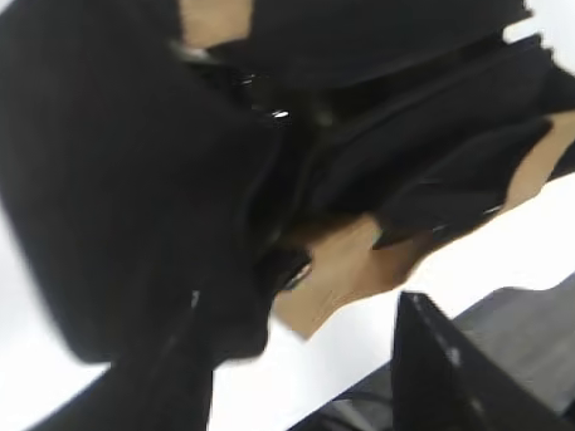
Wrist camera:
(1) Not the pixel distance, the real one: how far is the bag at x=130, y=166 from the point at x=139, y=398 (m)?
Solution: 0.149
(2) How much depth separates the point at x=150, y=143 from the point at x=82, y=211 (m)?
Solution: 0.048
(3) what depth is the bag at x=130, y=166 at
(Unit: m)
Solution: 0.219
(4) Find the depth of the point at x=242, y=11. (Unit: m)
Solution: 0.212
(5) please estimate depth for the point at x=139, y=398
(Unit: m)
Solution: 0.081
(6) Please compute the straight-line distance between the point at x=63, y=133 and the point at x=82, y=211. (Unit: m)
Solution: 0.033
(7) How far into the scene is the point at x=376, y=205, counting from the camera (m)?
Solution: 0.217
